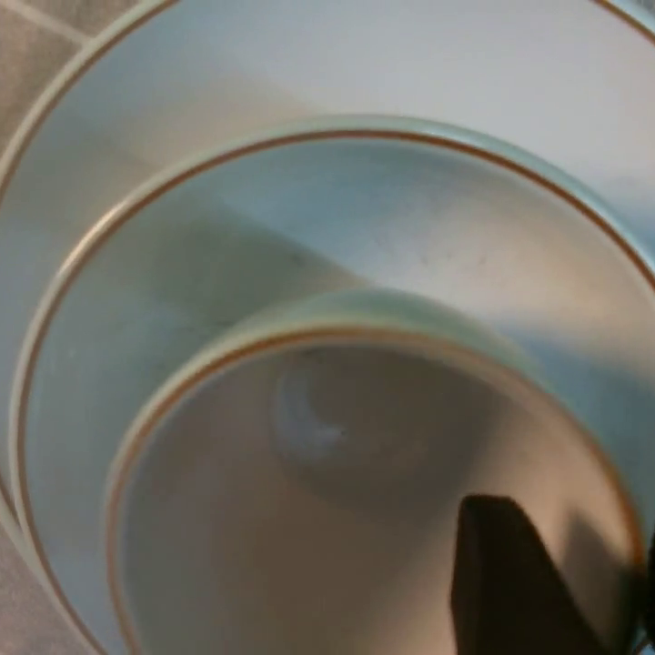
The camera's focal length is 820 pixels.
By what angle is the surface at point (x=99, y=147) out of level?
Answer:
22°
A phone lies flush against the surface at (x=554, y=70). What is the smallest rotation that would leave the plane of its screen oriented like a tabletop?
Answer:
14°
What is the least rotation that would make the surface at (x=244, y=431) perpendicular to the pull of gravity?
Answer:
34°
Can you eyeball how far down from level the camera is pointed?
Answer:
76°
